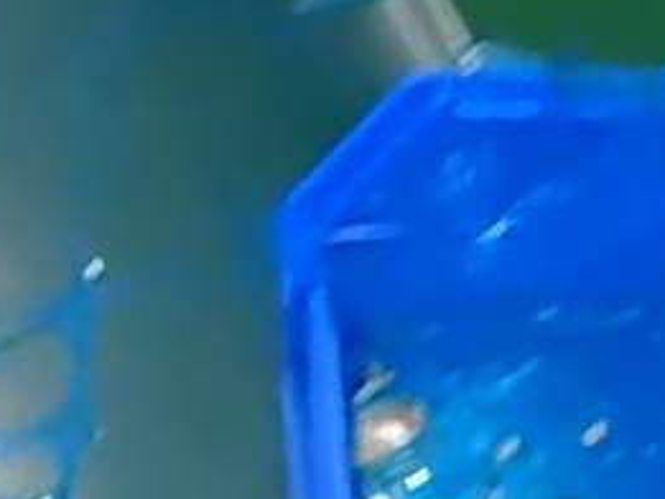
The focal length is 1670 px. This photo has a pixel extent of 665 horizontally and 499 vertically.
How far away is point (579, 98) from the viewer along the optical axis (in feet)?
0.980

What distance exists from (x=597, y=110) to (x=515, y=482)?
0.070m

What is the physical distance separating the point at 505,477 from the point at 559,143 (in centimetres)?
6.3

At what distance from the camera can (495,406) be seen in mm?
316

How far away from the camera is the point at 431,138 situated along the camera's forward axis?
30.4cm

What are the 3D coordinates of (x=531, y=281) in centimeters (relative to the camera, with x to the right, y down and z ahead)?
(3.9, 0.6, 32.1)

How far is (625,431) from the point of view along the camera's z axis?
1.028 feet

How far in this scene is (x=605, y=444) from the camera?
0.311 m

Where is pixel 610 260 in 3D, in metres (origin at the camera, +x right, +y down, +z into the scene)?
(0.054, 0.002, 0.319)

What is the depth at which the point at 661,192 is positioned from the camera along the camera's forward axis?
314mm

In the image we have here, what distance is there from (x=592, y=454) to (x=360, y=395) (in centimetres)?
4.7

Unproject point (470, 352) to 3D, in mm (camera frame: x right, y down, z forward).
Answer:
(27, 20, 323)

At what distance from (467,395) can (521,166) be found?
4.5 centimetres

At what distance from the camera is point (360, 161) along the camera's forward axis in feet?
1.011

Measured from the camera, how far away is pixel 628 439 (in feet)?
1.025

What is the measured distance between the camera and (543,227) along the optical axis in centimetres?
31.8
